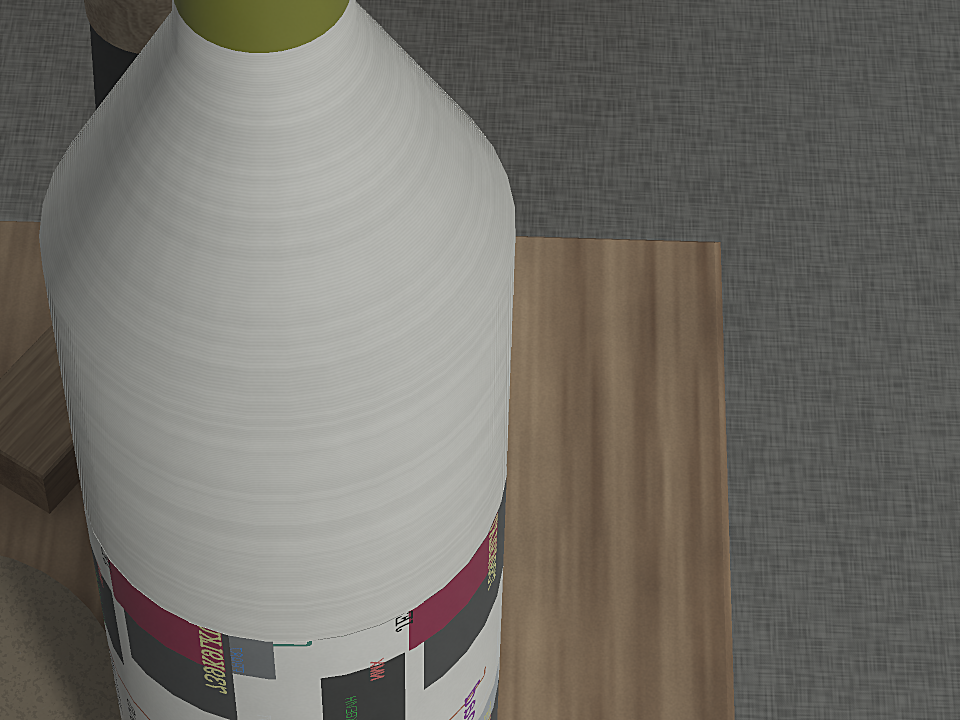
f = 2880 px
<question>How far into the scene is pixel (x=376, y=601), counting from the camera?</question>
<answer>56.5 cm</answer>
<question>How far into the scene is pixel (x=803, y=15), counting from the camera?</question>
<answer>216.8 cm</answer>
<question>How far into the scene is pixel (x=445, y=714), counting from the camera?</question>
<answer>62.0 cm</answer>
